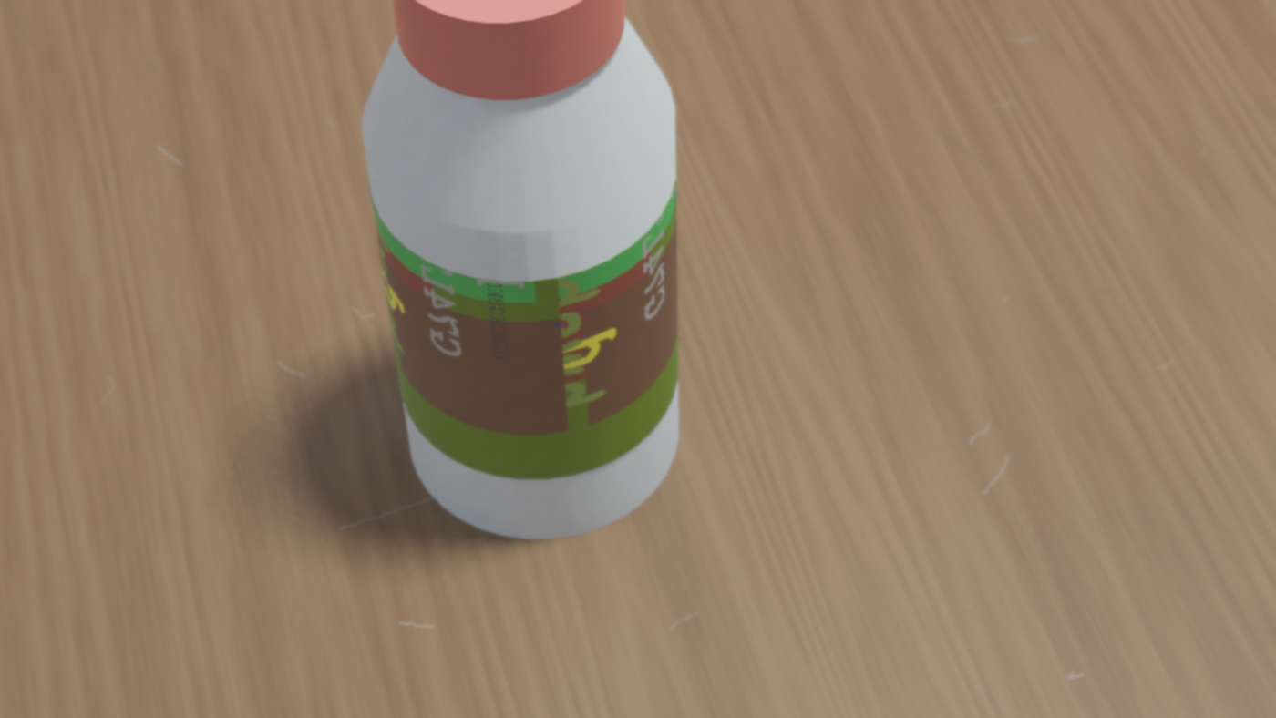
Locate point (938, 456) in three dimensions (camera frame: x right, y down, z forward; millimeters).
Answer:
(47, 15, 366)

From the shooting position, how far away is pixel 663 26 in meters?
0.433

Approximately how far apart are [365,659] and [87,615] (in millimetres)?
43

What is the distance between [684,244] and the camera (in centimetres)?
39.7

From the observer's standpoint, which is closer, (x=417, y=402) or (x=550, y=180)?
(x=550, y=180)

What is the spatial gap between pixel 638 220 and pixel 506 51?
0.035 m

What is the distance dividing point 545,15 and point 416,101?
0.99 inches

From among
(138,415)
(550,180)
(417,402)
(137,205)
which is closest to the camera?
(550,180)

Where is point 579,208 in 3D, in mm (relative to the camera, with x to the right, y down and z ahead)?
(-8, -20, 306)

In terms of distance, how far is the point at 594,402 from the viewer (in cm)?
33.6

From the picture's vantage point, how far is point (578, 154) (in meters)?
0.303

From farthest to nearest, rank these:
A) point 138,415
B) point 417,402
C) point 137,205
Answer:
point 137,205
point 138,415
point 417,402

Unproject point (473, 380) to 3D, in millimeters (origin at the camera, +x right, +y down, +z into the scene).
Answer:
(-23, 3, 331)

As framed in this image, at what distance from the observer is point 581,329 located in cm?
32.3

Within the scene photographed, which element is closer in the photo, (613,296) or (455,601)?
(613,296)

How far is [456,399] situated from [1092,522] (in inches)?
3.93

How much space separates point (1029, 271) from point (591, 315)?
0.101 metres

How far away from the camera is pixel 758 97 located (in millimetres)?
420

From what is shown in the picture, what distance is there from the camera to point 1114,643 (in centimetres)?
34.3

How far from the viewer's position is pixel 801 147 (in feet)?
1.350

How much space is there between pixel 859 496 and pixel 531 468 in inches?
2.09

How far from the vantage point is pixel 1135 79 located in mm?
421

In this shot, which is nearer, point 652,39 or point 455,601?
point 455,601
